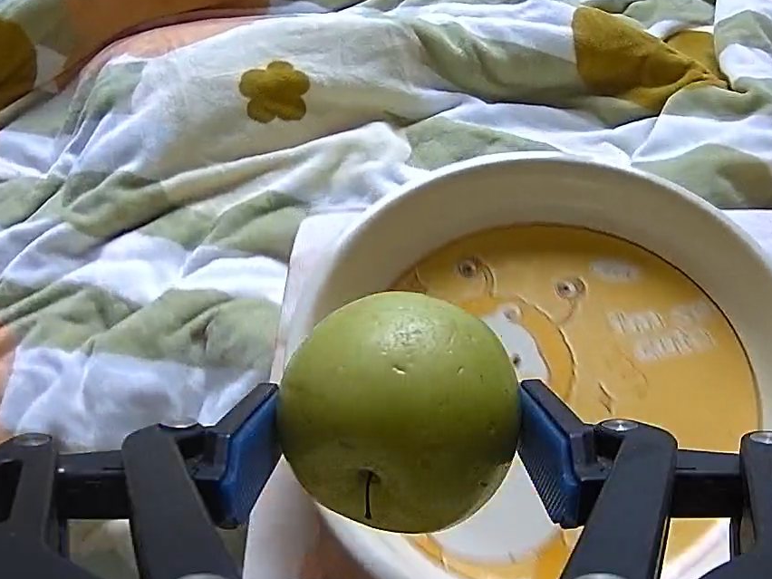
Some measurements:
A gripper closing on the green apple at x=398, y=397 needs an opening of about 0.05 m.
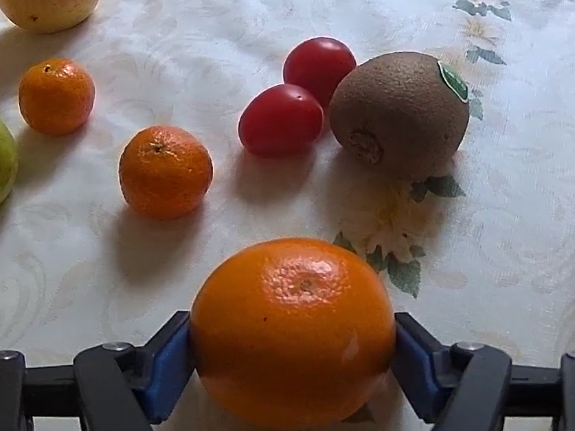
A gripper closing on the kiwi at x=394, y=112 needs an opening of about 0.05 m.
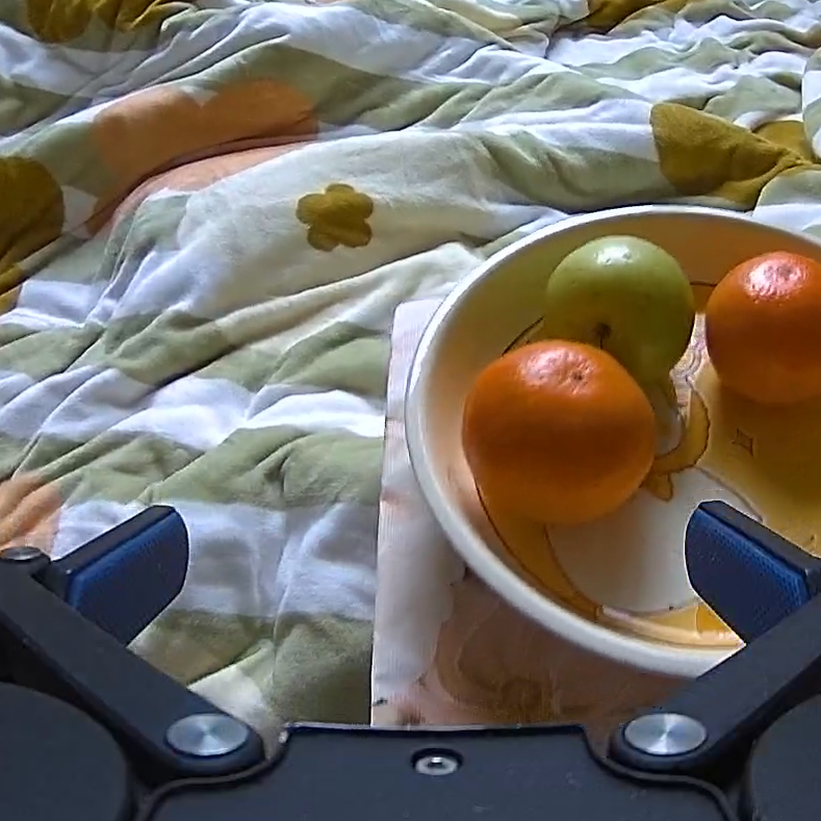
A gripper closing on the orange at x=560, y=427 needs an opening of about 0.06 m.
